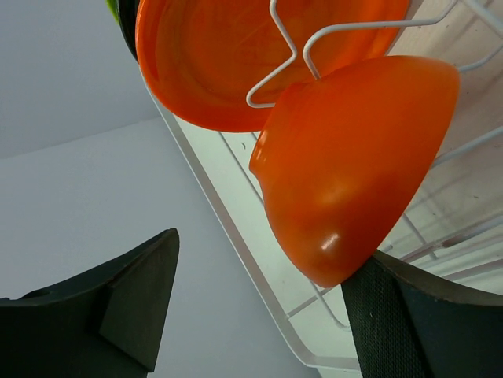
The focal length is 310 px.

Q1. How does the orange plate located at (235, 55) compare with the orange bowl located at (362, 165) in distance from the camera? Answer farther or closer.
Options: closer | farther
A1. farther

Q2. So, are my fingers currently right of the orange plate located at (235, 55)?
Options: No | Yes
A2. Yes

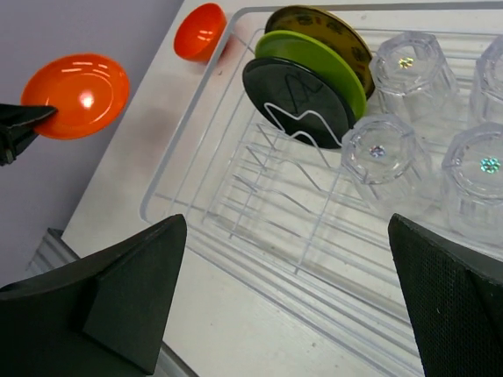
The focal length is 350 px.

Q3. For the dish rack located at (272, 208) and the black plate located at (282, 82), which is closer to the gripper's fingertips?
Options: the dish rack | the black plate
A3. the black plate

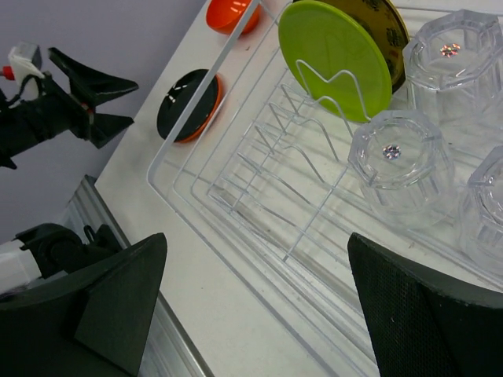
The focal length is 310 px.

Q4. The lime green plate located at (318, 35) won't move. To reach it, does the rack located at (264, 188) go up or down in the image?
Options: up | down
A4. up

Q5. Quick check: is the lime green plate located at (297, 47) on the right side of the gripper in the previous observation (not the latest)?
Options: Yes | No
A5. Yes

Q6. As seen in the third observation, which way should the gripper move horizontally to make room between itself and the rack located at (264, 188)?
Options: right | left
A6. left

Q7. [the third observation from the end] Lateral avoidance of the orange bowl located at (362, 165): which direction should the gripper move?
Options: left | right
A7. left

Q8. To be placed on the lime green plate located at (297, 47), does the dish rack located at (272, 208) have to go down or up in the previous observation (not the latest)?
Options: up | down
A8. up

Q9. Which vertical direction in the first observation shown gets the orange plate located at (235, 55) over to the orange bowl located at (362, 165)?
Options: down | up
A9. down

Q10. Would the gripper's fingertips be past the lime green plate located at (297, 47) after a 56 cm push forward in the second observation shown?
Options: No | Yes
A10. Yes

